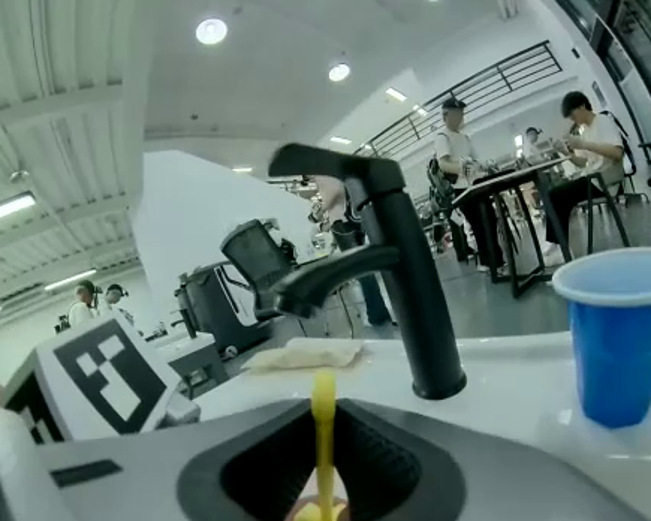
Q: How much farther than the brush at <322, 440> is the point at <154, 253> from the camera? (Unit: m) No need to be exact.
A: Approximately 2.5m.
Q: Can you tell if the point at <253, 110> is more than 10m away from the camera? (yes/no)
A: No.
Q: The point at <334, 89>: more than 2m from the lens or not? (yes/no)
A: Yes.
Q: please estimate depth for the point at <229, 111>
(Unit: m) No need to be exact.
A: Its depth is about 5.4m.
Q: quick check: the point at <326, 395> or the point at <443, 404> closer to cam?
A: That's the point at <326, 395>.
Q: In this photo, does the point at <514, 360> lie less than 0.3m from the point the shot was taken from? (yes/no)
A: Yes.
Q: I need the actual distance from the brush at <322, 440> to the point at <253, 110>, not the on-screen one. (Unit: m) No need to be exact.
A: Roughly 7.3m in a straight line.
